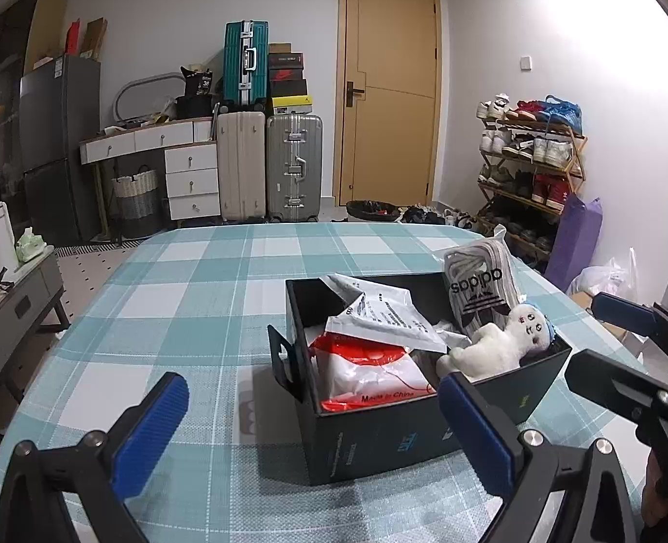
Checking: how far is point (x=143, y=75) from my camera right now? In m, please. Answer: It's 1.527 m away.
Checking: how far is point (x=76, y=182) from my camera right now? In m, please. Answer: It's 1.409 m away.
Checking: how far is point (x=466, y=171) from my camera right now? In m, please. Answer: It's 2.164 m away.
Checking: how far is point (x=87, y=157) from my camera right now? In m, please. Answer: It's 1.365 m away.
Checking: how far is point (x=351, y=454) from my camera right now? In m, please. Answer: It's 0.128 m away.
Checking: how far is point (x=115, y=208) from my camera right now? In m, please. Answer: It's 1.641 m away.
